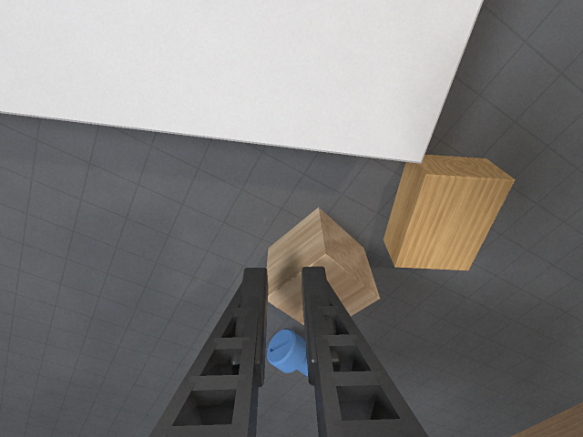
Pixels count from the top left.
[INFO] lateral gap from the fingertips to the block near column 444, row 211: right: 0.06 m
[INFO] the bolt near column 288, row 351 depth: 0.18 m
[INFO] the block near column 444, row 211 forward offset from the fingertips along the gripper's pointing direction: 0.02 m
